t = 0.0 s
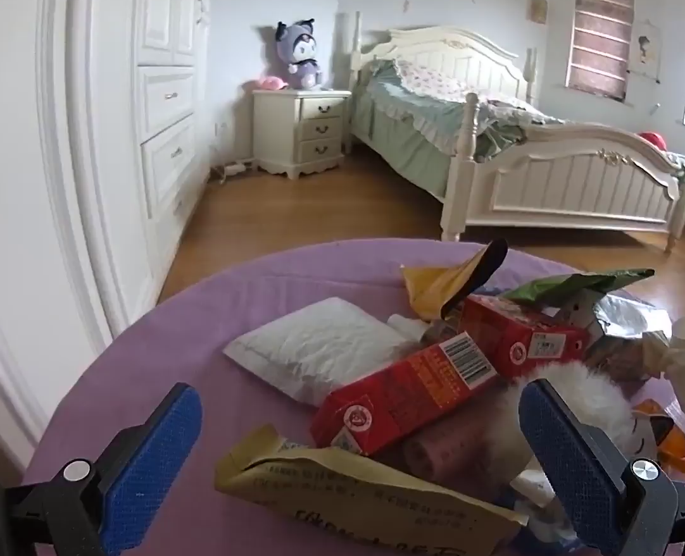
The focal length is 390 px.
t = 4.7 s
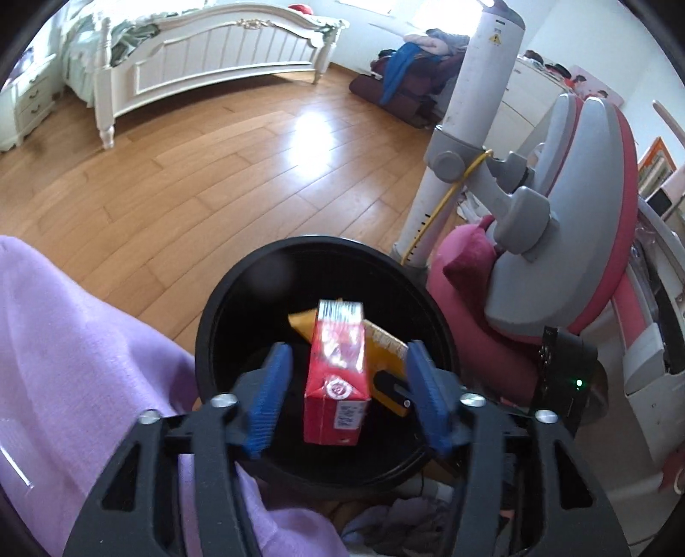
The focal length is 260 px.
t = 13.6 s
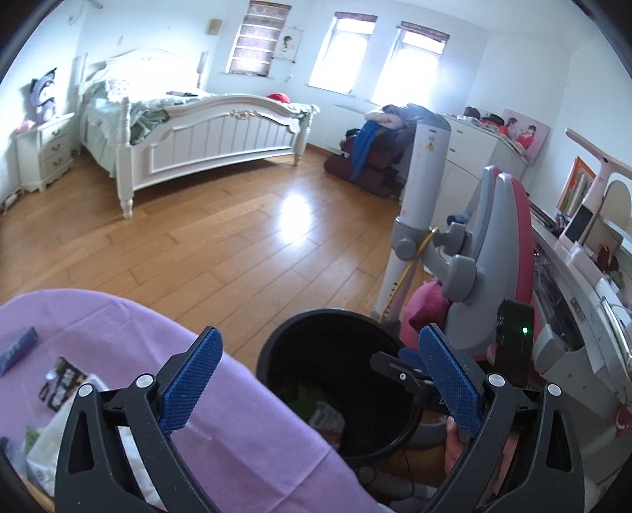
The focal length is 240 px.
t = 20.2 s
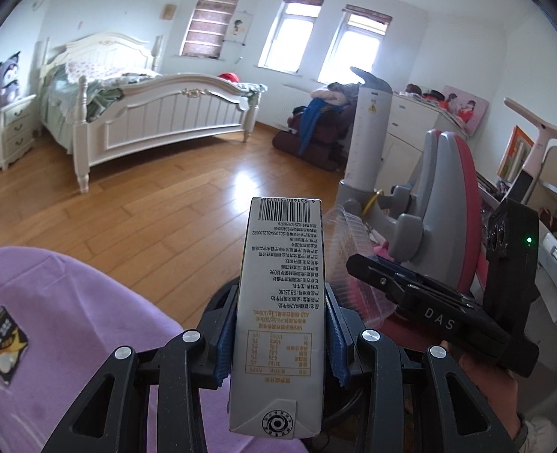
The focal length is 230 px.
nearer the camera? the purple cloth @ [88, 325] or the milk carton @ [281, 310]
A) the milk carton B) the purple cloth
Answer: A)
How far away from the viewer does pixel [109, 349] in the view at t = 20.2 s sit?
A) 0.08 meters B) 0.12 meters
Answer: B)
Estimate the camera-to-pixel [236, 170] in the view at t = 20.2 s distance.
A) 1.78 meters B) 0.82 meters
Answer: A)
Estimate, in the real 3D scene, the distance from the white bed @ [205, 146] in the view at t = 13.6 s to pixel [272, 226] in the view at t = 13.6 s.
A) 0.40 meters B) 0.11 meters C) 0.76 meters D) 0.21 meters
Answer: C)
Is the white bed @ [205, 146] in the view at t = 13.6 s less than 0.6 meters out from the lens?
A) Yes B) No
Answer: B)
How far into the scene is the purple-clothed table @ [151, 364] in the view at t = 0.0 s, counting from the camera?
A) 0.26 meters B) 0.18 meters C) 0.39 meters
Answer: A)
